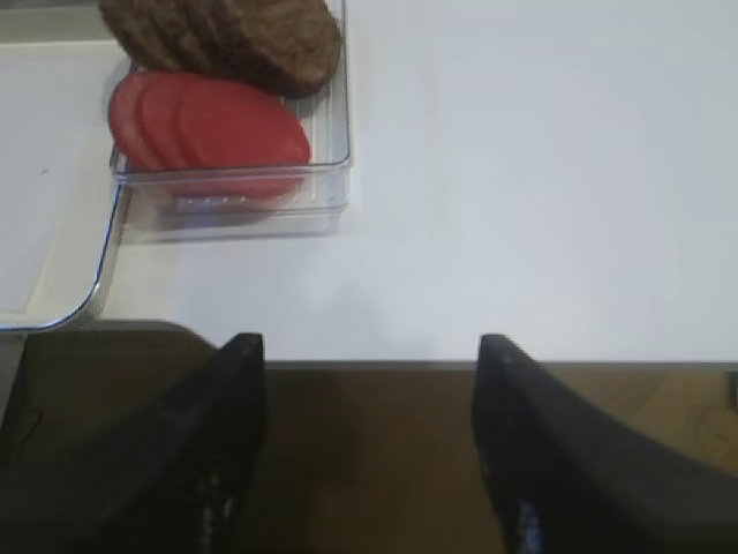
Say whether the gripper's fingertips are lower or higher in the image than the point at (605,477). Higher.
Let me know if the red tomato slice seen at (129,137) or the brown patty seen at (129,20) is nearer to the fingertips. The red tomato slice.
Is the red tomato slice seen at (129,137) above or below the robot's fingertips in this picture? Above.
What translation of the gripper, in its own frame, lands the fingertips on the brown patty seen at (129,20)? Left: 5.5 inches, up: 3.0 inches, forward: 10.2 inches.
